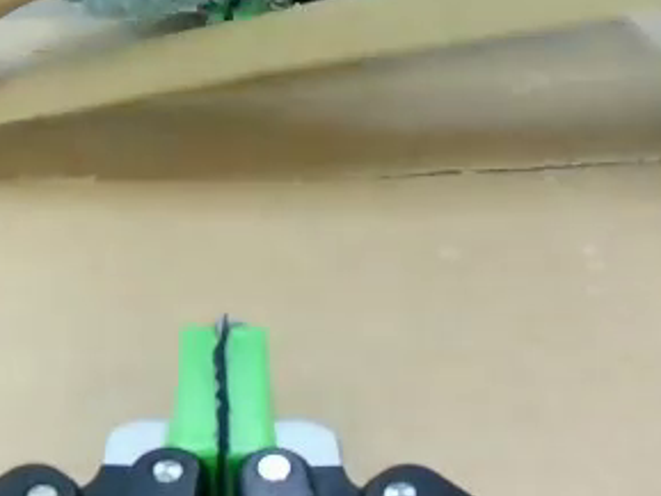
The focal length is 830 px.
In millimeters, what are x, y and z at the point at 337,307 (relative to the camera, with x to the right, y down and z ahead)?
(2, 13, 184)

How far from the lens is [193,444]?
11.9 centimetres

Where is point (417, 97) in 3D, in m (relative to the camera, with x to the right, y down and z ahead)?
(0.030, -0.050, 0.274)

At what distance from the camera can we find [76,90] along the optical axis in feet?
0.726

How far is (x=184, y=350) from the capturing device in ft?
0.468

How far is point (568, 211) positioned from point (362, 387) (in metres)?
0.090

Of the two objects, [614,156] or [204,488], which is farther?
[614,156]

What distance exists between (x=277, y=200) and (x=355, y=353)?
0.209ft

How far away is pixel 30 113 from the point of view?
0.222 metres

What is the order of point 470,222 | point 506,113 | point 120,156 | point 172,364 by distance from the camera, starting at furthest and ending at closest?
point 506,113 > point 120,156 > point 470,222 > point 172,364

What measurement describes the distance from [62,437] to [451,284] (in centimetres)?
9.8

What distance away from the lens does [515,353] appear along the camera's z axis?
0.180 metres

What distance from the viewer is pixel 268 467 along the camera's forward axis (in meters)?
0.110

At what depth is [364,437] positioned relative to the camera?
0.159 meters

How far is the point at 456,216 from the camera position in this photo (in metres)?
0.219

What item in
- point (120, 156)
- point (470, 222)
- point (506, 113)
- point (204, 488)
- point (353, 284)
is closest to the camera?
point (204, 488)

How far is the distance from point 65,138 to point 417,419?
5.84 inches

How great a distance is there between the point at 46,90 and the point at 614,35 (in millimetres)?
231

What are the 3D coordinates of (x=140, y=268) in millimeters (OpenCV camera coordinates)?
(-45, 5, 190)

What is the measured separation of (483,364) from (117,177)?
0.389 feet

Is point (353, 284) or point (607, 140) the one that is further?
point (607, 140)

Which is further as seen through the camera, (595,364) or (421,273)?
(421,273)

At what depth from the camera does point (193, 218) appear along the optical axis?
8.16 inches
